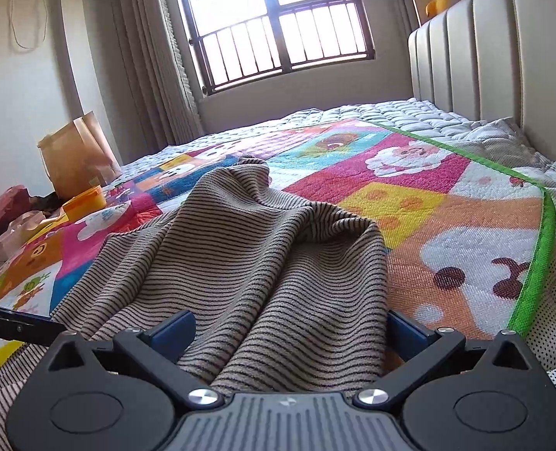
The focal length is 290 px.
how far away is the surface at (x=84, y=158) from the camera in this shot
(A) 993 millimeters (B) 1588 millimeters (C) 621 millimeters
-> (A) 993 millimeters
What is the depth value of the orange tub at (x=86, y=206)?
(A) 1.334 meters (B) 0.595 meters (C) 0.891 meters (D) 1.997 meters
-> (B) 0.595 meters
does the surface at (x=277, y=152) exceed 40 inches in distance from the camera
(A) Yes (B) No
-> (B) No
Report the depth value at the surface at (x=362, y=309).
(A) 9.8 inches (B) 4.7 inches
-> (B) 4.7 inches
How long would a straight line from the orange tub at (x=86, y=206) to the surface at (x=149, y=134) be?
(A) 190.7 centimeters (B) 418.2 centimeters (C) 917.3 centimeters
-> (A) 190.7 centimeters
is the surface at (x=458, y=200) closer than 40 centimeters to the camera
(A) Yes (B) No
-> (A) Yes
